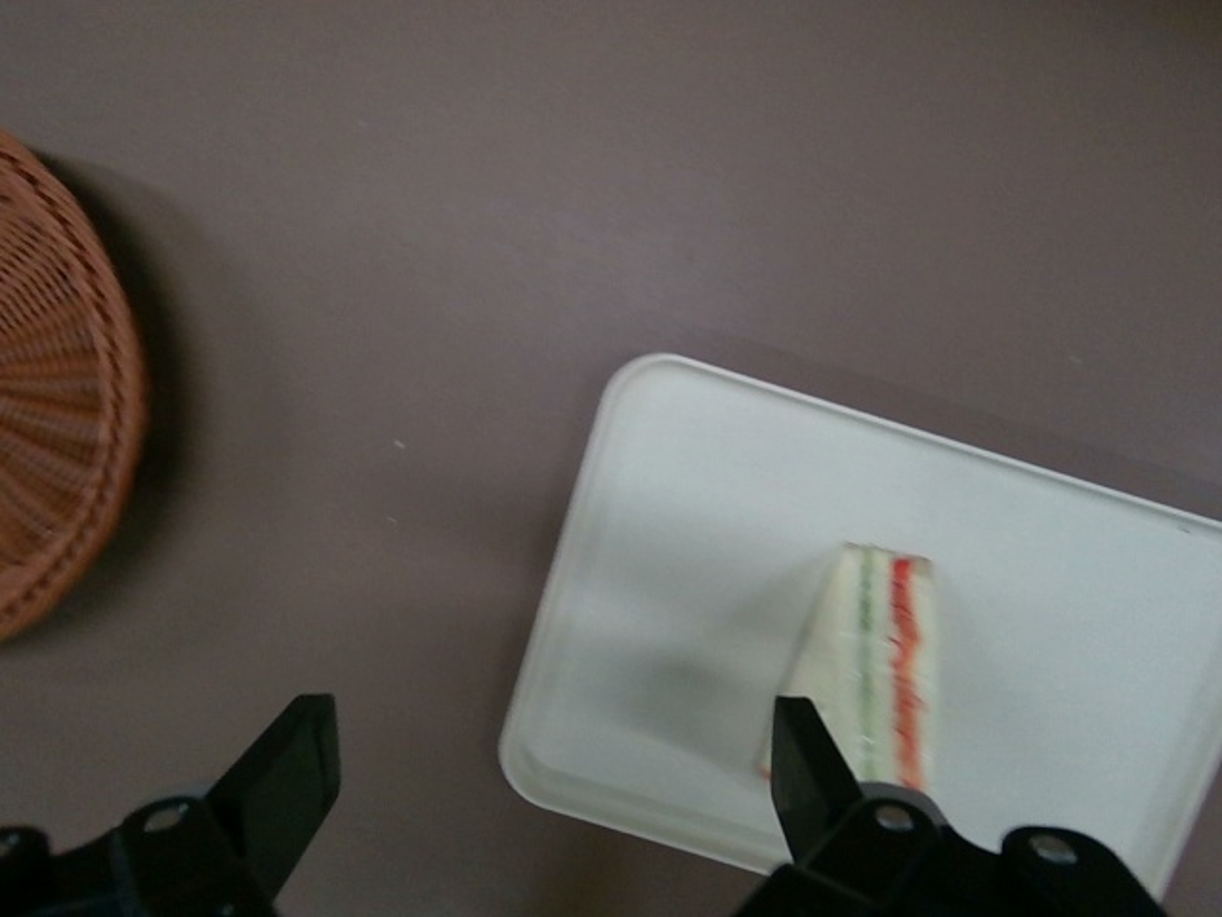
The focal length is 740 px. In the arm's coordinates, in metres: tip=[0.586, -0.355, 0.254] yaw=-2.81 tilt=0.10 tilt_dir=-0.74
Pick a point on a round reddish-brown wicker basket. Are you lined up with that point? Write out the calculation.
Round reddish-brown wicker basket: at (69, 348)
Spot straight below the gripper: (612, 526)
Error right in the picture ≈ -0.292 m
Error up in the picture ≈ 0.102 m
Picture right, in the arm's axes = (cos(yaw), sin(yaw)) = (cos(-2.81), sin(-2.81)) = (-0.946, -0.326)
Picture up, in the arm's axes = (-sin(yaw), cos(yaw)) = (0.326, -0.946)
Move = error right * picture right + error up * picture up = -0.292 * (-0.946, -0.326) + 0.102 * (0.326, -0.946) = (0.309, -0.001) m
Goal = tip + move = (0.586, -0.355) + (0.309, -0.001) = (0.895, -0.356) m
Length of the move = sqrt(0.309^2 + (-0.001)^2) = 0.309 m
Lined up (within 0.02 m)? 0.309 >= 0.02, so no
